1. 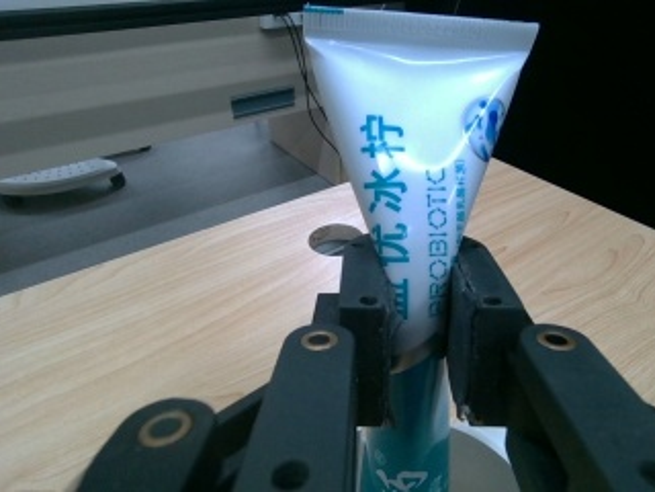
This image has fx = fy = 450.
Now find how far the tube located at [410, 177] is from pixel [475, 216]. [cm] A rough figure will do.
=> 36 centimeters
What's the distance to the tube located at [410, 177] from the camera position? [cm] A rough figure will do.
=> 8 centimeters
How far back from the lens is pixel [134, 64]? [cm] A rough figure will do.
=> 118 centimeters
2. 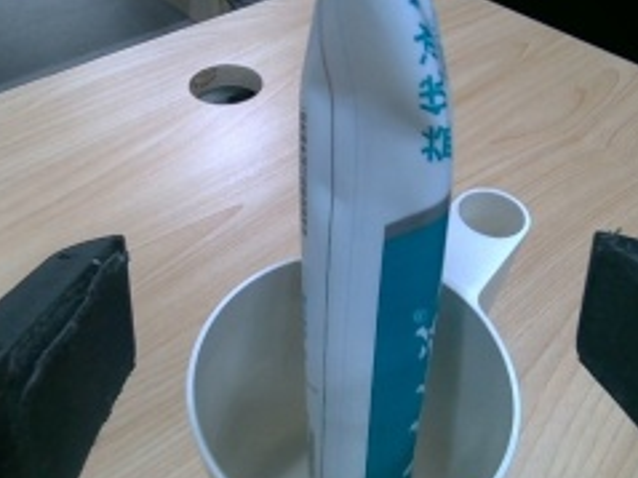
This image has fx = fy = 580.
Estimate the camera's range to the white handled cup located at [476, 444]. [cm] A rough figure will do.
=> 15 centimeters
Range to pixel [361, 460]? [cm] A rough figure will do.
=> 13 centimeters
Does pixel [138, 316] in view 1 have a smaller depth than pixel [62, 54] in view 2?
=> Yes
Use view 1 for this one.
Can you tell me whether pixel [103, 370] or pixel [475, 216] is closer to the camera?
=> Pixel [103, 370]
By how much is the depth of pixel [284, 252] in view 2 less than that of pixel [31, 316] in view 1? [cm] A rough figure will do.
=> 5 centimeters
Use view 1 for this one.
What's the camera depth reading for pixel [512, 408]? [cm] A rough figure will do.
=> 7 centimeters
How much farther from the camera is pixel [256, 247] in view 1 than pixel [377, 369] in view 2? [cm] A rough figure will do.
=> 27 centimeters
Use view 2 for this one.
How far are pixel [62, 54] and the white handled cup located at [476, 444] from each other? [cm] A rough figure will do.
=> 164 centimeters
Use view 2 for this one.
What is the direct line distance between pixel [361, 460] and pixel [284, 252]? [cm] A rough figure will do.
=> 16 centimeters
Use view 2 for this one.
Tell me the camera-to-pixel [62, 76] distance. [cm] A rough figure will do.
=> 39 centimeters
